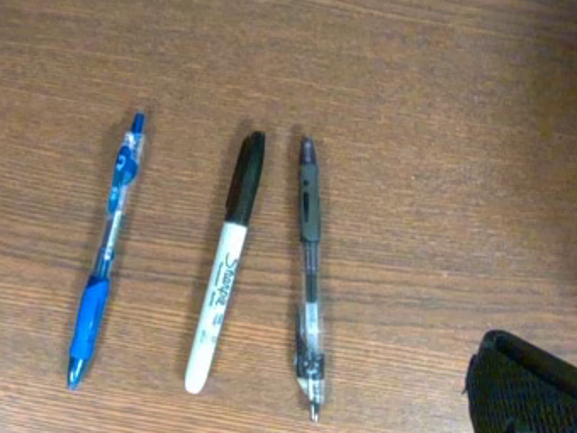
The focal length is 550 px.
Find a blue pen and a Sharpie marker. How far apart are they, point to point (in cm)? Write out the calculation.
Blue pen: pixel (95, 296), depth ≈ 27.7 cm
Sharpie marker: pixel (250, 160), depth ≈ 28.8 cm
Offset in the image plane ≈ 10.4 cm
Depth offset = 28.8 − 27.7 = 1.1 cm
Total distance = √(offset in the image plane² + depth offset²) = √(10.4² + 1.1²) = 10.5 cm
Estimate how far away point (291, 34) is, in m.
0.309
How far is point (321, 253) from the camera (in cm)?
29.1
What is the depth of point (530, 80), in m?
0.305
